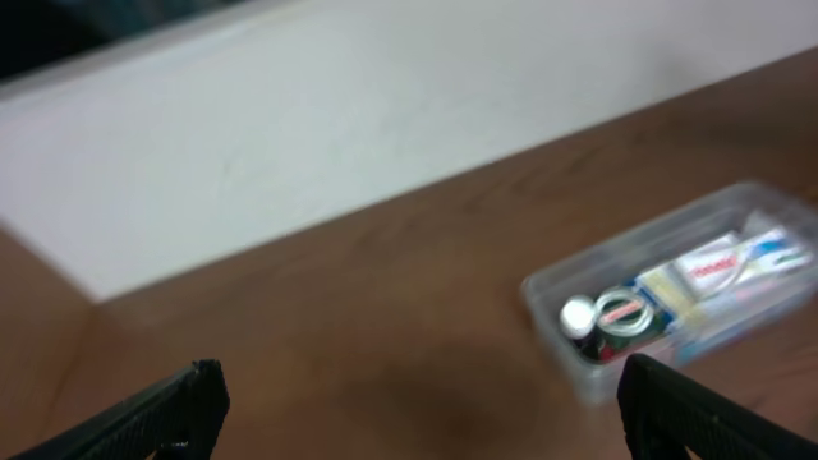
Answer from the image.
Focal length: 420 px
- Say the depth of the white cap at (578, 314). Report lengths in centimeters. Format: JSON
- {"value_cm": 40.3}
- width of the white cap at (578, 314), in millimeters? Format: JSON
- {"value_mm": 33}
